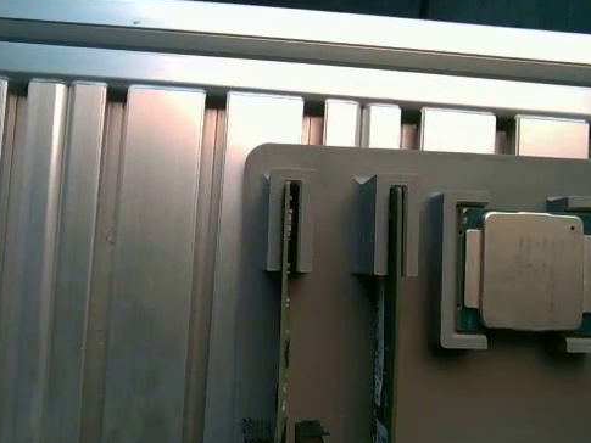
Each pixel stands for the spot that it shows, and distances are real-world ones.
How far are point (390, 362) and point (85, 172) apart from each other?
0.136 m

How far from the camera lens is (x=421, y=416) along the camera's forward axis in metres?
0.183

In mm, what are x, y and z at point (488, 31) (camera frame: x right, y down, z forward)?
(81, -80, 211)

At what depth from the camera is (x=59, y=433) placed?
17.5cm

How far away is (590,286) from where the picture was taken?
182mm

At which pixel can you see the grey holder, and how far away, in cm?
[335,363], 18.2 cm

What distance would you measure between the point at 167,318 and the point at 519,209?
14.6cm

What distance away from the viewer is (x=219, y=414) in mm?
181

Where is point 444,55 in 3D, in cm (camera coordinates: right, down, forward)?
(6.2, -6.9, 20.9)

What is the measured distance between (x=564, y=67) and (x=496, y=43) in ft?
0.103

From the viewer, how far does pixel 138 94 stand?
192 mm

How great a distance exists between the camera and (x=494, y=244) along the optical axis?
0.179 metres

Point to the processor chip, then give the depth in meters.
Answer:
(530, 268), 0.179 meters

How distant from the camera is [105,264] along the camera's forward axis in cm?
18.4

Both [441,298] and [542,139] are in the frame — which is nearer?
[441,298]

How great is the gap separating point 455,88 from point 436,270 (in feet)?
0.257

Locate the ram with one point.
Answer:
(285, 315)

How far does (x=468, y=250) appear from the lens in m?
0.179
